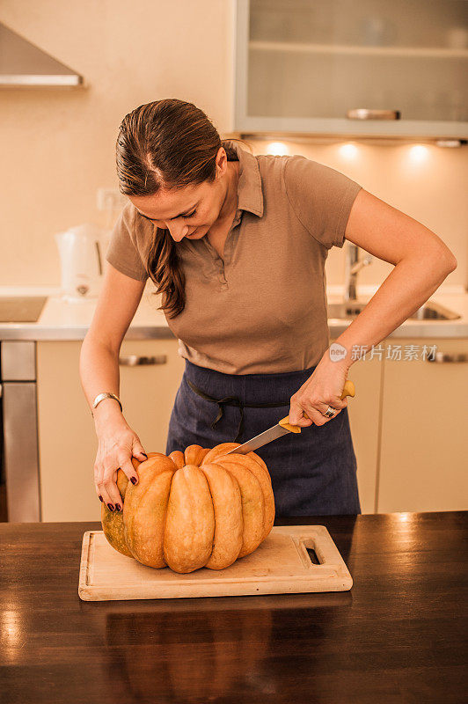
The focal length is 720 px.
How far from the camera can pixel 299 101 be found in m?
2.36

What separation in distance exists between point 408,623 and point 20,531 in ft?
1.88

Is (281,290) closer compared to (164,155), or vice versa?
(164,155)

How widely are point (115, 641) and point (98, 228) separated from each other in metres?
1.93

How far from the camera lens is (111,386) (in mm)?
1225

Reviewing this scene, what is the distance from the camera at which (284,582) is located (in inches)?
35.7

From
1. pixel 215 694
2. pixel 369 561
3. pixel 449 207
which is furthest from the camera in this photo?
pixel 449 207

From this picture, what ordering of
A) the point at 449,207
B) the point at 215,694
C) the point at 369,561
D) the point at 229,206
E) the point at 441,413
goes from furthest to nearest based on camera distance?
the point at 449,207, the point at 441,413, the point at 229,206, the point at 369,561, the point at 215,694

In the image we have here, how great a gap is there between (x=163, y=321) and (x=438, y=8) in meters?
1.38

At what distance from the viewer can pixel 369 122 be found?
2.35 m

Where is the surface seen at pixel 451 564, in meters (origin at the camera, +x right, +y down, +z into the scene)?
(0.30, 0.29, 0.98)

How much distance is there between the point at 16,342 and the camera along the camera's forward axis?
212cm

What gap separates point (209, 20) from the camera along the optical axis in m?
2.53

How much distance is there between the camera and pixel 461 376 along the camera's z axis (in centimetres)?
225

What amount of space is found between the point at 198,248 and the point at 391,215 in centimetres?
35

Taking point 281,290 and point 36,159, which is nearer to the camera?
point 281,290

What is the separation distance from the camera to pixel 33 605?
0.87 metres

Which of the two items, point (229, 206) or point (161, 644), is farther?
point (229, 206)

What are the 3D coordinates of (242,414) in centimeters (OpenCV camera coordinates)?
(2, 12, 138)

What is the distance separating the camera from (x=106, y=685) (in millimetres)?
729

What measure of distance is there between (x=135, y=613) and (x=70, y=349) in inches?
54.1

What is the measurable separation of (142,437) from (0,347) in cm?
51

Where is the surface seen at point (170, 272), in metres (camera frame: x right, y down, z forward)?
(-0.11, -0.14, 1.28)
